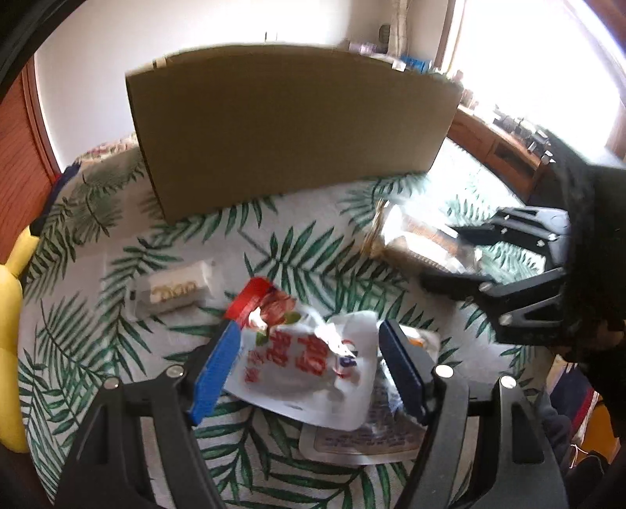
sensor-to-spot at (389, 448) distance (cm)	8.7
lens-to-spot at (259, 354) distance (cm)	10.8
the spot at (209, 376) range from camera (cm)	7.5
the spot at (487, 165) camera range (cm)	96.3
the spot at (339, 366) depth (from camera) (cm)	10.3
